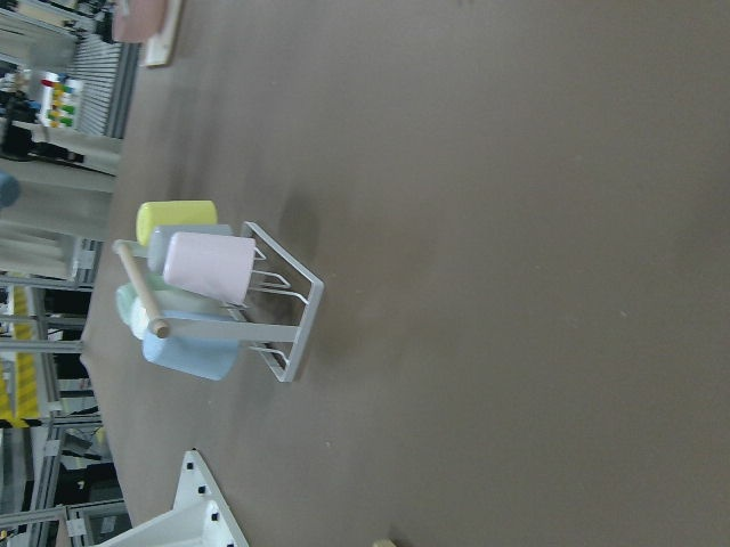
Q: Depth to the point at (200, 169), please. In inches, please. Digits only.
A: 39.2
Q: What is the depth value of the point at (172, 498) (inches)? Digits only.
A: 35.9
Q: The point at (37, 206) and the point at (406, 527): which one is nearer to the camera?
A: point at (406, 527)
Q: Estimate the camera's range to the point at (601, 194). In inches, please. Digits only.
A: 13.5
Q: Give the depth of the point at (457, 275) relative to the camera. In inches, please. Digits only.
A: 17.2
